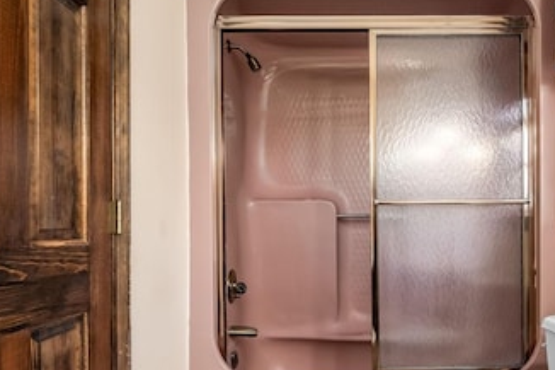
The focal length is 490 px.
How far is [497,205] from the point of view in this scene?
1.85 meters

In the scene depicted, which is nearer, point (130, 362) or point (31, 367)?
point (31, 367)

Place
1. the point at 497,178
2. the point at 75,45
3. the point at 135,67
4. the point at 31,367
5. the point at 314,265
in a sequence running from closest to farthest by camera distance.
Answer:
the point at 31,367 < the point at 75,45 < the point at 135,67 < the point at 497,178 < the point at 314,265

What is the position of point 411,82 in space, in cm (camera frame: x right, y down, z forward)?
(55, -41, 195)

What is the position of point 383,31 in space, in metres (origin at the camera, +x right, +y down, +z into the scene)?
(0.44, -0.61, 1.96)

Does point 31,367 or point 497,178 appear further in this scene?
point 497,178

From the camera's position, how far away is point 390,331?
1.92 meters

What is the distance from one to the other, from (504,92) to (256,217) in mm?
1480

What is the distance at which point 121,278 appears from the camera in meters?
1.41

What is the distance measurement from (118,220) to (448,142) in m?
1.25

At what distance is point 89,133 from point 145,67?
409 millimetres

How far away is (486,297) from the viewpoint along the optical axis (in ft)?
6.07

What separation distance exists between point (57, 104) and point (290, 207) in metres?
1.68

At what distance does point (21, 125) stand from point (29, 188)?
124 millimetres

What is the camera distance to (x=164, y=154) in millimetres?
1760

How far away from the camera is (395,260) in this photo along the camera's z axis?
1928 millimetres

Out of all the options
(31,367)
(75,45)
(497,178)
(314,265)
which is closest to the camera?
(31,367)

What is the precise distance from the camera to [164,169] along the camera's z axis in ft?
5.76

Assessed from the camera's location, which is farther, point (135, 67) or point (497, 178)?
point (497, 178)

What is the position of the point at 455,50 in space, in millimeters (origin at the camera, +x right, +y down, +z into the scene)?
(726, -540, 1924)

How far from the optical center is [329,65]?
2.77m

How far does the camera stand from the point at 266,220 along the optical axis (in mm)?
2784

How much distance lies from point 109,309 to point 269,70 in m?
1.80
